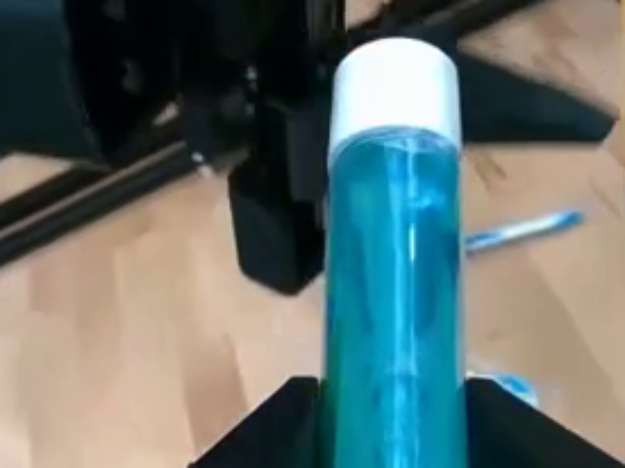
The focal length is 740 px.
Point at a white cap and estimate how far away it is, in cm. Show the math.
Pixel: (394, 89)
Opposite edges: (334, 100), (456, 89)
Apparent size = sqrt((456 - 334)^2 + (100 - 89)^2) = 122 px
Real size: about 2.1 cm
Distance from the camera = focal length * real size / apparent size = 740 * 2.1 / 122 = 12.7 cm
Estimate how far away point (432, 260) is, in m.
0.105
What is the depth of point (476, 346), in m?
0.511
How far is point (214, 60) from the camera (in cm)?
19.1
